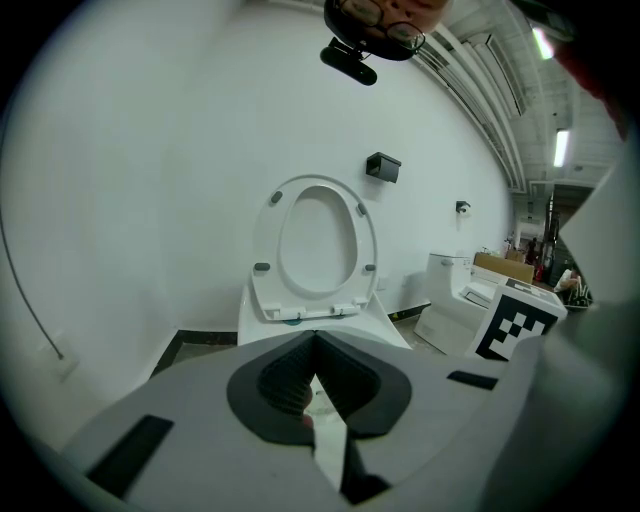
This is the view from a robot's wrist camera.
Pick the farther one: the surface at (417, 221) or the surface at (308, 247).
The surface at (417, 221).
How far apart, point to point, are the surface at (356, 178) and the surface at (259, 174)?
50.3 cm.
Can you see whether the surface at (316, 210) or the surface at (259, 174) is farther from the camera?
The surface at (259, 174).
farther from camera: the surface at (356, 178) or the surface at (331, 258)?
The surface at (356, 178).
